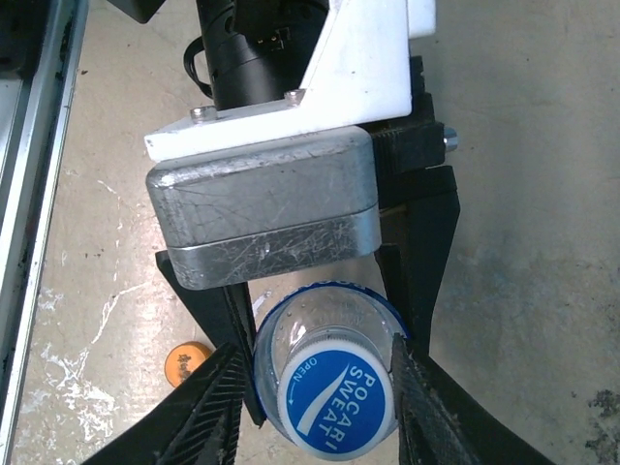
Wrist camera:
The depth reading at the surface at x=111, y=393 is 25.0 centimetres.
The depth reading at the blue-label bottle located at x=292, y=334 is 12.5 centimetres.
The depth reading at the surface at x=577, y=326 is 25.3 centimetres.
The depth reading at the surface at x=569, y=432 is 23.9 centimetres.
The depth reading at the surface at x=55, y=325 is 26.1 centimetres.
